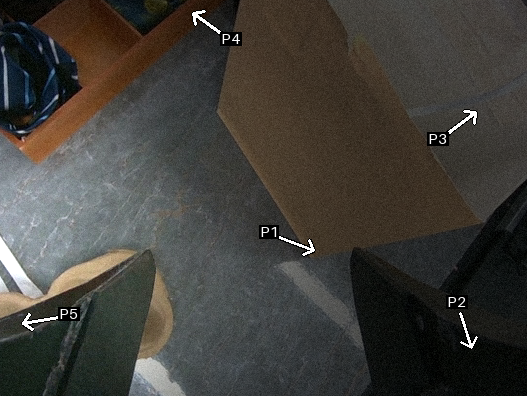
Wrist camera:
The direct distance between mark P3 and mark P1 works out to 8.4 inches.
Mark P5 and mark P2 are 3.4 inches apart.
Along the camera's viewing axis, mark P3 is 11.4 inches out.
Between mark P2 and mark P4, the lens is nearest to mark P2.
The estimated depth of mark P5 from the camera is 3.0 inches.
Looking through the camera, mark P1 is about 16.9 inches away.
